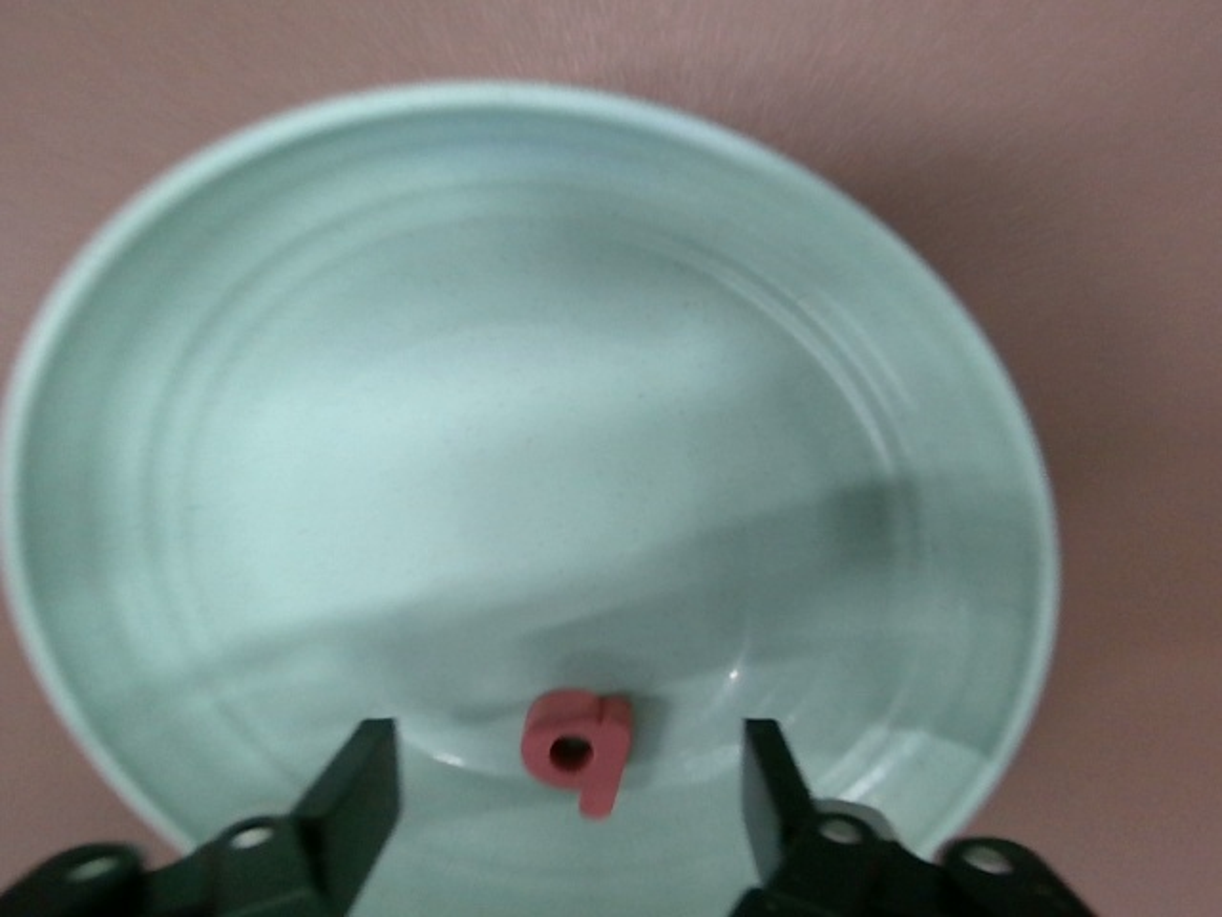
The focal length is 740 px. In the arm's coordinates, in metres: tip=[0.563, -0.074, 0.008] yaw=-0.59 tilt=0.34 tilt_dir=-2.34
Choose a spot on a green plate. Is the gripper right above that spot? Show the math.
Green plate: at (455, 402)
Spot straight below the gripper: (571, 738)
Offset right in the picture: about -0.020 m
Offset up in the picture: about 0.077 m
Picture right, in the arm's axes = (cos(yaw), sin(yaw)) = (cos(-0.59), sin(-0.59)) = (0.831, -0.556)
Picture up, in the arm's axes = (-sin(yaw), cos(yaw)) = (0.556, 0.831)
Move = offset right * picture right + offset up * picture up = -0.020 * (0.831, -0.556) + 0.077 * (0.556, 0.831) = (0.026, 0.075) m
Target = tip + move = (0.563, -0.074) + (0.026, 0.075) = (0.589, 0.001) m
Distance to move = sqrt(0.026^2 + 0.075^2) = 0.079 m
Lined up (within 0.02 m)? 0.079 >= 0.02, so no
